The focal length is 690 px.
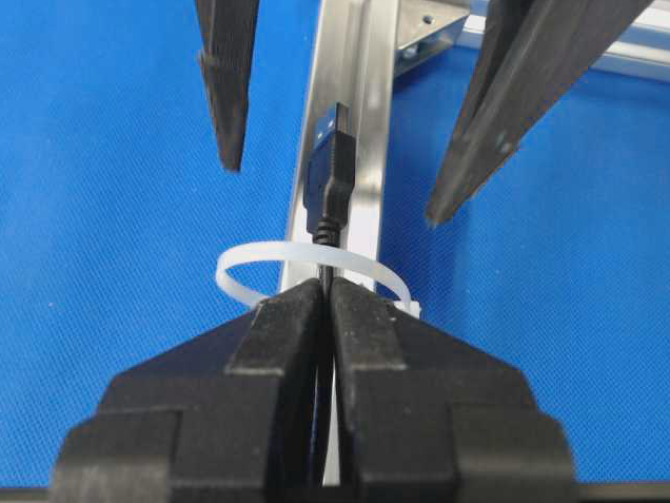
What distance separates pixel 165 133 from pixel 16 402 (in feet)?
0.35

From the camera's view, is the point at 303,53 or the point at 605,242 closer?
the point at 605,242

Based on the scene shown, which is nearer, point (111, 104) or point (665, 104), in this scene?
point (111, 104)

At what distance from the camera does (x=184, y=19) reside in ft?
0.92

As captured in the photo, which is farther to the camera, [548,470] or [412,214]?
[412,214]

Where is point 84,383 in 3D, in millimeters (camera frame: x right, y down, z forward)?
(-78, 41, 212)

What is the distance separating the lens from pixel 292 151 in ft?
0.85

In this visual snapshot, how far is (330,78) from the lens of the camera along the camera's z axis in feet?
0.79

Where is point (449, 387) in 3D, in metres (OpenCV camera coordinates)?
(0.014, 0.017, 0.084)

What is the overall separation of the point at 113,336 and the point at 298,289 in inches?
4.10

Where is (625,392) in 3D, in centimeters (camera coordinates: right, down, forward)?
(9.9, 4.8, 23.4)

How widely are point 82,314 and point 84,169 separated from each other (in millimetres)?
55

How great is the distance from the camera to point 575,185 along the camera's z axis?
267 mm

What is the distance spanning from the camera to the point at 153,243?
0.24 meters

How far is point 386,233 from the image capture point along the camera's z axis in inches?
9.75

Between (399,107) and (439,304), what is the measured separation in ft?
0.27

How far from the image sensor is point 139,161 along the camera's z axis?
24.9 cm

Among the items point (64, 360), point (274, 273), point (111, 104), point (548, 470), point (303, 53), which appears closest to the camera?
point (548, 470)

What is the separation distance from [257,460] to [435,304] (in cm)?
17.5

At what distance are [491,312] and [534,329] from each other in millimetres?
16

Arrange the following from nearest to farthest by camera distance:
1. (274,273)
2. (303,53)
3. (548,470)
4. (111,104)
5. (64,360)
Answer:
1. (548,470)
2. (64,360)
3. (274,273)
4. (111,104)
5. (303,53)

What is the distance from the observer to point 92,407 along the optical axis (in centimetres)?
20.9

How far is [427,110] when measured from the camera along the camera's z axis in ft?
0.89
